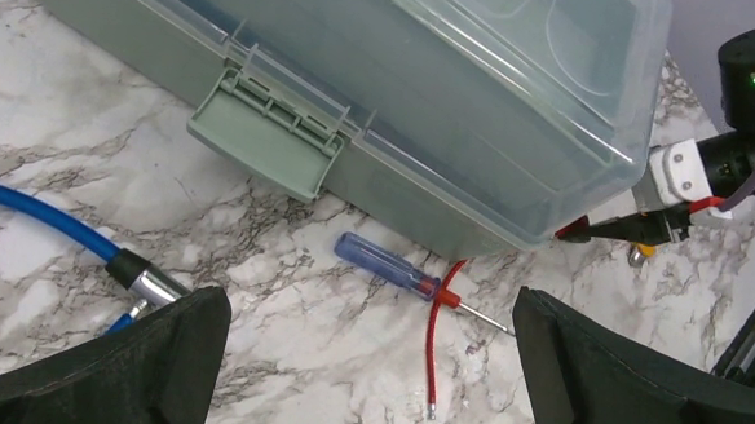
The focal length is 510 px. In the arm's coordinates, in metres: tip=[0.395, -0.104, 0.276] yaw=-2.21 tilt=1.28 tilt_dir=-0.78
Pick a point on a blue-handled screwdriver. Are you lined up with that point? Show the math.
Blue-handled screwdriver: pixel (358, 251)
Where the gripper would land, going straight down: (233, 382)
Error right in the picture ≈ 0.088 m
Error up in the picture ≈ 0.108 m
Picture right, in the arm's axes = (cos(yaw), sin(yaw)) = (cos(-2.21), sin(-2.21)) = (-0.597, -0.803)
Picture up, in the arm's axes = (-sin(yaw), cos(yaw)) = (0.803, -0.597)
Move = error right × picture right + error up × picture up = 0.088 × (-0.597, -0.803) + 0.108 × (0.803, -0.597) = (0.034, -0.135) m
New position = tip + move = (0.395, -0.104) + (0.034, -0.135) = (0.429, -0.239) m
Length of the move = √(0.034² + (-0.135)²) = 0.139 m
Lined up (within 0.02 m)? 0.139 ≥ 0.02, so no
